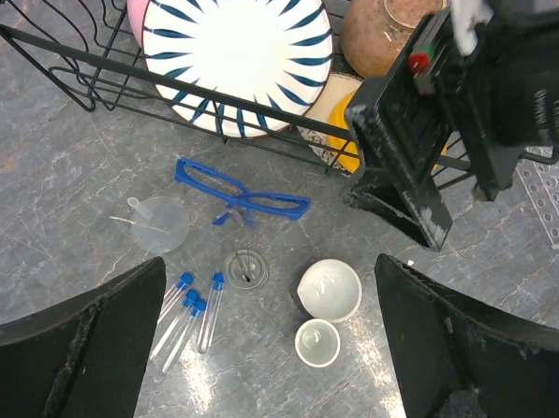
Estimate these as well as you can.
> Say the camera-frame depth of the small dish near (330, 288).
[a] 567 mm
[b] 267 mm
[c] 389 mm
c
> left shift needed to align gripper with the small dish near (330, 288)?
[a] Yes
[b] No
b
